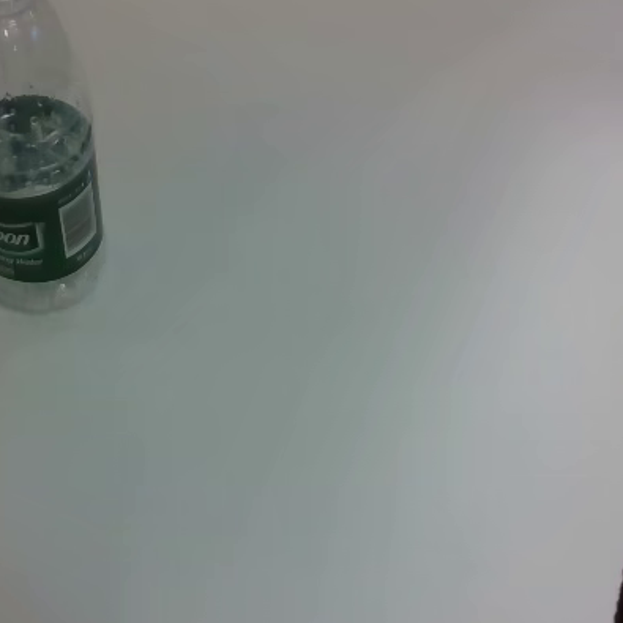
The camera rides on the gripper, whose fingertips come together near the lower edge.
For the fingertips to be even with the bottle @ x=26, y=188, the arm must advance 28.0 cm.
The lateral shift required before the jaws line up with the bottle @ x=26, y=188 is 7.4 cm to the left.
